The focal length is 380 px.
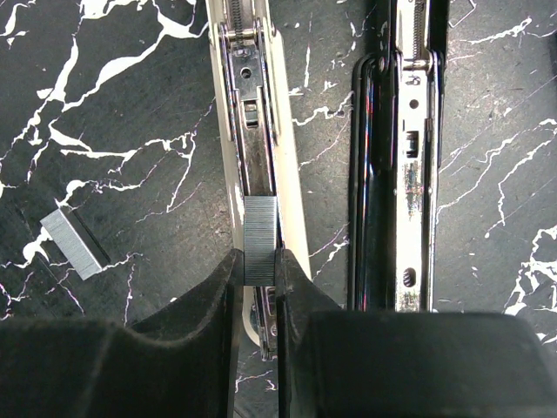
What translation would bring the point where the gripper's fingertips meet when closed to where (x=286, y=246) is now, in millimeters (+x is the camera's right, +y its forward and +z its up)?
(11, 16, 3)

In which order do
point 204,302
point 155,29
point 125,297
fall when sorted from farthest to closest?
point 125,297, point 155,29, point 204,302

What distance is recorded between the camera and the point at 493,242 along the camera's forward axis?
18.5 cm

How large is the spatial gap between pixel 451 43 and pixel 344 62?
0.048 metres

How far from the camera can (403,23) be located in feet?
0.477

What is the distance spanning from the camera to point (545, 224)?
182 mm

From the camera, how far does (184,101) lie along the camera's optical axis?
0.577 feet

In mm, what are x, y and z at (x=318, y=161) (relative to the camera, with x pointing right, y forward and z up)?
(19, 179, 22)

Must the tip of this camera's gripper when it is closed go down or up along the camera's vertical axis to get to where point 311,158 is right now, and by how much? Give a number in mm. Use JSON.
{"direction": "up", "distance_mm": 43}

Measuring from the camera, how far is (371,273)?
0.179 m

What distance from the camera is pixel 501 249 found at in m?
0.185

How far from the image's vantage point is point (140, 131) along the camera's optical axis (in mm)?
179

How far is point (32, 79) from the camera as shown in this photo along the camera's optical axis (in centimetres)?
17.6

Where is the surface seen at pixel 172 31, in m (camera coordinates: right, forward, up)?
(-0.048, 0.170, 0.080)

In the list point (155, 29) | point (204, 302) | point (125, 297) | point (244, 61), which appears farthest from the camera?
point (125, 297)

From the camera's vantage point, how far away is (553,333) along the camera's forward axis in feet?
0.630

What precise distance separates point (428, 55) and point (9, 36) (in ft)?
0.606

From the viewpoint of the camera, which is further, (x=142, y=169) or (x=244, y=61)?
(x=142, y=169)

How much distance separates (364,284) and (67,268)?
150 mm

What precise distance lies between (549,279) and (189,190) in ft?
0.608

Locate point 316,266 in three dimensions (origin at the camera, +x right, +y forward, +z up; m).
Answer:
(0.019, 0.189, -0.029)

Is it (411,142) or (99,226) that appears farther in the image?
(99,226)

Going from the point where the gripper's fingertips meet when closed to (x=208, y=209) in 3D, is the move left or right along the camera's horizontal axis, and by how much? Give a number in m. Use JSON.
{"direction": "left", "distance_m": 0.027}

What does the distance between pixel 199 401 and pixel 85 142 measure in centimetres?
15.7

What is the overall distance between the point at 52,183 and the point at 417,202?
6.73 inches

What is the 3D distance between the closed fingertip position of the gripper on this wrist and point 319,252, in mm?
48

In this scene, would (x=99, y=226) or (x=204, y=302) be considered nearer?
(x=204, y=302)
